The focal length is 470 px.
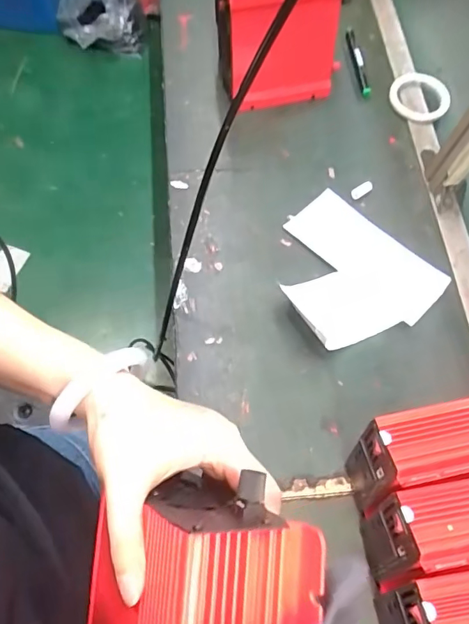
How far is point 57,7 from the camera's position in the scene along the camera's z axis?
1.496m

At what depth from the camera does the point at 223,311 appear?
62.8cm

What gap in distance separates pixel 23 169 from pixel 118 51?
495 millimetres

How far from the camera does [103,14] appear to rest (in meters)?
1.499

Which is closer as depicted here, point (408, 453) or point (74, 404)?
point (74, 404)

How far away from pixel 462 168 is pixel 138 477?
0.594 metres

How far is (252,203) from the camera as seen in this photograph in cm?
69.4

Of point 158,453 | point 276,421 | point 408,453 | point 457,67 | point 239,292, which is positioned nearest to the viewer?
point 158,453

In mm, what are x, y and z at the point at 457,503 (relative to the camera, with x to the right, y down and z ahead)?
(197, 169, 418)

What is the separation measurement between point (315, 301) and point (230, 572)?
1.443 feet

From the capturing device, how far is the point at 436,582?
394mm

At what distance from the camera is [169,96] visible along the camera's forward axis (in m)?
0.769

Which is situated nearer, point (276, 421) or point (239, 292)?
point (276, 421)

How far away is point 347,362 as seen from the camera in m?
0.606

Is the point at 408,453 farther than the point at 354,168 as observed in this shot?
No

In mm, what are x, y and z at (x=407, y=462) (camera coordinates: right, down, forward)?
(153, 134, 421)

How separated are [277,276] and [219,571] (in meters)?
0.466

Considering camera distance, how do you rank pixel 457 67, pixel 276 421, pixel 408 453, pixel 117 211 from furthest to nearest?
1. pixel 117 211
2. pixel 457 67
3. pixel 276 421
4. pixel 408 453

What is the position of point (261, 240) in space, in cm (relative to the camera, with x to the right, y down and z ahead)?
(3.8, -10.1, 67.3)

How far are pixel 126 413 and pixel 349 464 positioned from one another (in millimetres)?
355

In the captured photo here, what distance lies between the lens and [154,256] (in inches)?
57.55

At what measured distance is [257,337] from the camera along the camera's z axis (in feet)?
2.021

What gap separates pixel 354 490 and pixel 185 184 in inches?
18.45
